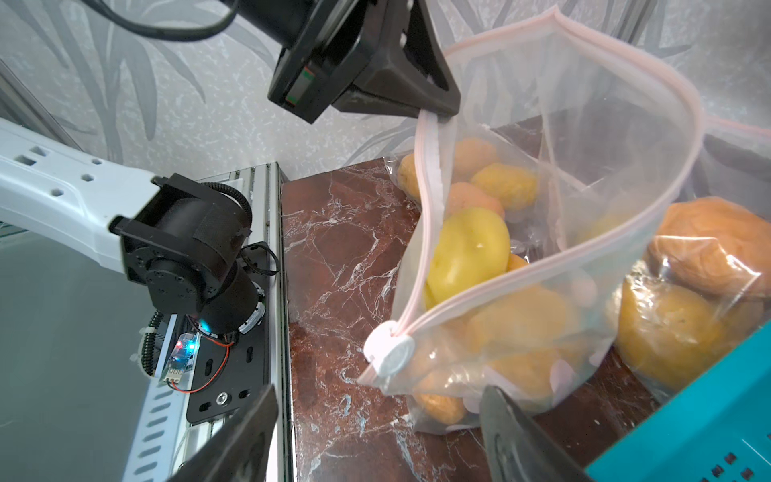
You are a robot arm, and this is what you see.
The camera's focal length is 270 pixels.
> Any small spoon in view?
No
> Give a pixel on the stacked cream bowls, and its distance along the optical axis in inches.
Not in frame
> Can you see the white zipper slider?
Yes
